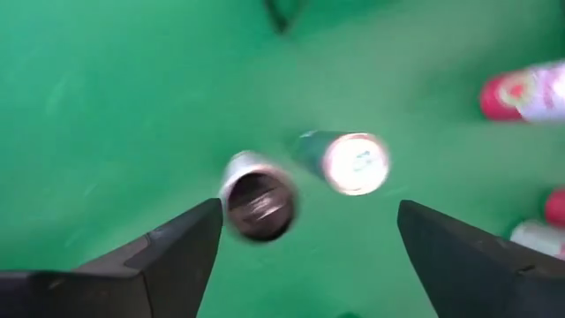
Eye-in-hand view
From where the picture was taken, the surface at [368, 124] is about 15.1 inches away.
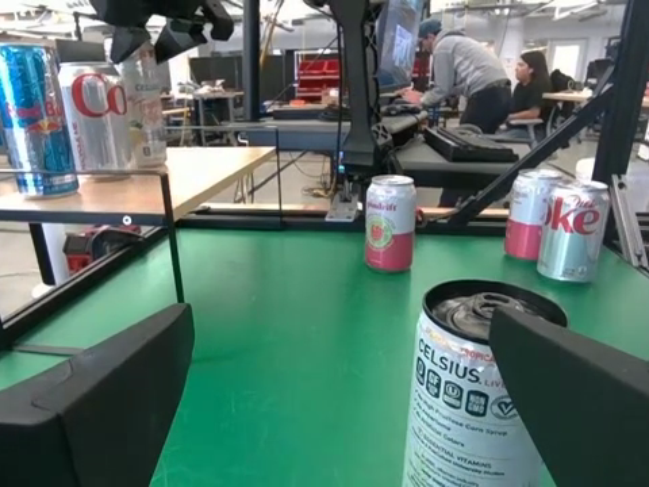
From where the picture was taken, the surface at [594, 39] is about 152.4 inches away.
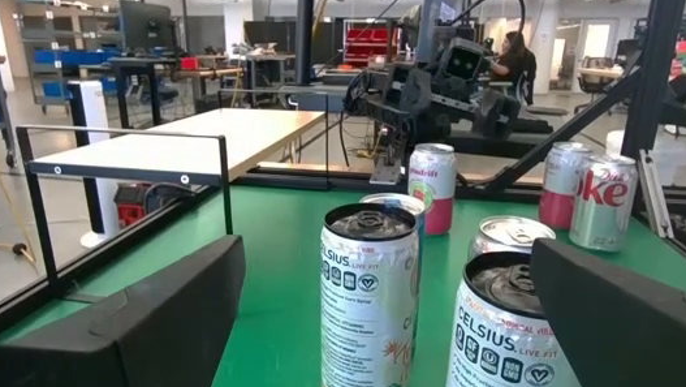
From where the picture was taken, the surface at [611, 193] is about 21.2 inches away.
